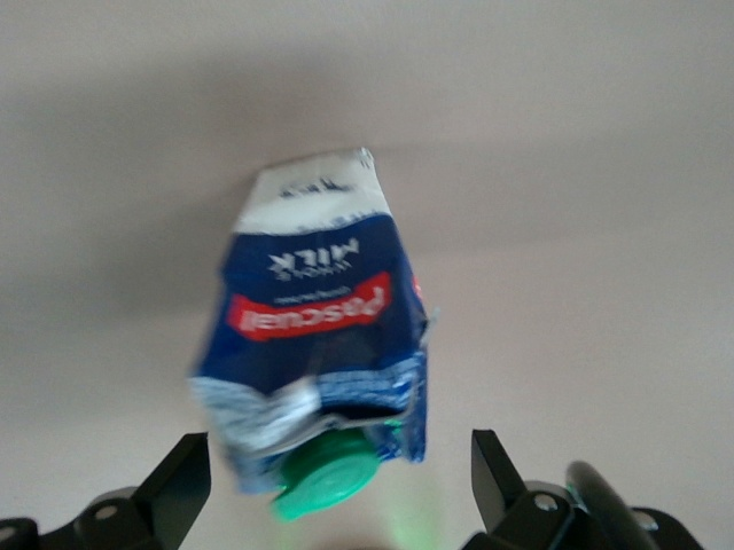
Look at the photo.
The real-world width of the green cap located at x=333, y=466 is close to 3.3 cm.
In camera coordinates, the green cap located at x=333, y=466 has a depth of 12.7 cm.
